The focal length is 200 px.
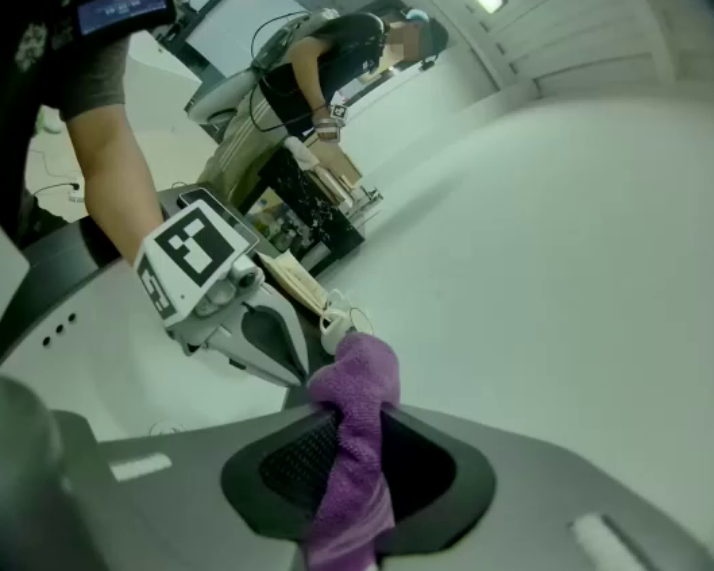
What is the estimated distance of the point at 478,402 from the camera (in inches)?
7.56

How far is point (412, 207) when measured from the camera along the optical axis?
2.876ft

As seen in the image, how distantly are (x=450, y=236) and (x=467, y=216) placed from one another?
8.9 centimetres

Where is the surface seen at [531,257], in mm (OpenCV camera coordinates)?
(287, -51, 273)

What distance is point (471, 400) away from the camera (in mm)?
200

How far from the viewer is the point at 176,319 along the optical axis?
0.381ft

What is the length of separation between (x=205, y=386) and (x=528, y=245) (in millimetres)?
616

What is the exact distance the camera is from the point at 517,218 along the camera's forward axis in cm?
35.7

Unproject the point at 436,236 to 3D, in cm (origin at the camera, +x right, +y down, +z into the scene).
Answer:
(22.1, -13.7, 53.8)

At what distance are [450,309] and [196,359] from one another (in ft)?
1.503

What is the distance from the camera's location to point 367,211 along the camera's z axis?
1.328 metres

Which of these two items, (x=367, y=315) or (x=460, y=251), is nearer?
(x=460, y=251)

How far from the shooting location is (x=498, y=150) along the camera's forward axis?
2.308 ft

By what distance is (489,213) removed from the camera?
439 millimetres

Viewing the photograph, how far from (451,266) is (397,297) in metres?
0.139

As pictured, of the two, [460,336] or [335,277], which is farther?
[335,277]

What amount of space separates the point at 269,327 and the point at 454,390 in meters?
0.235

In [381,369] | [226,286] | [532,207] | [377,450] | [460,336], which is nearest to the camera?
[377,450]

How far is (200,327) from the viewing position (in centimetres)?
15.3

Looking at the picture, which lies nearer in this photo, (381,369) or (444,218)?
(381,369)

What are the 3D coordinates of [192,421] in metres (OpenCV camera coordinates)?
(-0.265, 0.212, 0.233)

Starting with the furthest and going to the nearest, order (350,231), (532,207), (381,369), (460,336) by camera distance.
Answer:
(350,231), (532,207), (460,336), (381,369)
